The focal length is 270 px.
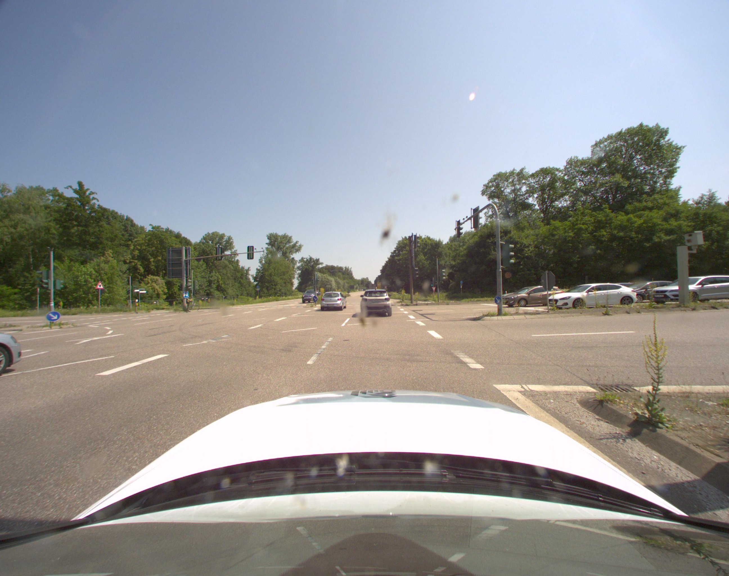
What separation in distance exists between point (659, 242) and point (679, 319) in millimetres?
27413

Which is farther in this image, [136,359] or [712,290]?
[712,290]

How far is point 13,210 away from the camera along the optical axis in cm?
4555

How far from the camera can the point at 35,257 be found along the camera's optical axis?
4823 centimetres

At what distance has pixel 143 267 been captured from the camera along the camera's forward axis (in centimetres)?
6929

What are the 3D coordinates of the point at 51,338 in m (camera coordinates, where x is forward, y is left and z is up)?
(11.47, 13.40, -2.15)

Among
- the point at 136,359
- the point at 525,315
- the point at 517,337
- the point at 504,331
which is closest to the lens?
the point at 136,359

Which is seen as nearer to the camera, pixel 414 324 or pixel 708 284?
pixel 414 324

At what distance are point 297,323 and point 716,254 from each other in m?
47.4

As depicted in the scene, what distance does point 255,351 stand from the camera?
6.77 metres

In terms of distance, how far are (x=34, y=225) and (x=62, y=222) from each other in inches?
128

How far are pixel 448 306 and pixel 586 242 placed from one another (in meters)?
24.3

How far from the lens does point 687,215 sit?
31.6 m

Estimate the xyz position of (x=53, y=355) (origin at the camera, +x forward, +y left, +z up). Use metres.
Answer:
(7.22, 8.36, -1.81)

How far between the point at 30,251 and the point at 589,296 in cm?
7947

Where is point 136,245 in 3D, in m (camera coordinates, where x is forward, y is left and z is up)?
(60.63, 51.78, 9.06)

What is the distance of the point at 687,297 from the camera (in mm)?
12791

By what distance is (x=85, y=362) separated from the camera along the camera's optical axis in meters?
6.10

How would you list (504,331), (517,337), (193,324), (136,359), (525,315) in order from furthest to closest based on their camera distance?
(193,324), (525,315), (504,331), (517,337), (136,359)

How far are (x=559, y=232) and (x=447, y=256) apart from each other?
17.9 meters

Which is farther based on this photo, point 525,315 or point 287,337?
point 525,315

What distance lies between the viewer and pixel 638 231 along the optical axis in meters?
30.9

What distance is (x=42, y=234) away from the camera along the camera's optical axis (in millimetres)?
46635
